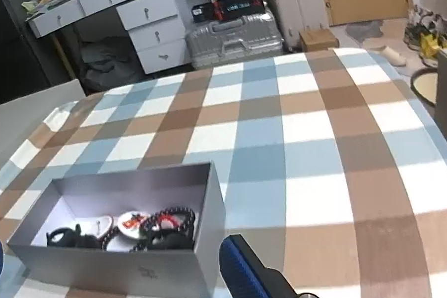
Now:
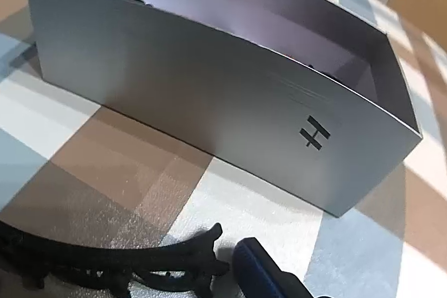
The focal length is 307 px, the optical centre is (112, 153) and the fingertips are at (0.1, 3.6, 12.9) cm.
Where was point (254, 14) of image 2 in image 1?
[143, 195]
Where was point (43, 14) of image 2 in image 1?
[24, 257]
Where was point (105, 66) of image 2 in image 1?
[64, 272]
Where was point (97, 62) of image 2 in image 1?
[60, 271]
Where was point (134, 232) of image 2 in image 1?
out of view
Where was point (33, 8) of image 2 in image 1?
[17, 255]
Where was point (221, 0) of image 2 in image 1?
[119, 197]
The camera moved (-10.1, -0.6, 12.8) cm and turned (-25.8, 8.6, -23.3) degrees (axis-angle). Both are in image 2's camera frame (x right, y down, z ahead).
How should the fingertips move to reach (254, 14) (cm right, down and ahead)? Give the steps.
Same point in image 1: (143, 195)
Lens distortion: too large to triangulate
Depth by eye ≈ 16.4 cm
Right of the camera ≈ 8.9 cm
Down from the camera ≈ -8.8 cm
Offset = (right, down, depth) - fingertips = (8.9, -8.8, 16.4) - (0.1, 3.6, 12.9) = (8.8, -12.4, 3.5) cm
Is that point where the fingertips would close? no
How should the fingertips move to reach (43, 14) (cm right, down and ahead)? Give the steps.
Same point in image 1: (24, 257)
Lens distortion: too large to triangulate
Depth by eye ≈ 13.2 cm
Right of the camera ≈ -3.3 cm
Down from the camera ≈ -6.6 cm
Offset = (right, down, depth) - fingertips = (-3.3, -6.6, 13.2) - (0.1, 3.6, 12.9) = (-3.4, -10.2, 0.3) cm
Is that point where the fingertips would close? no
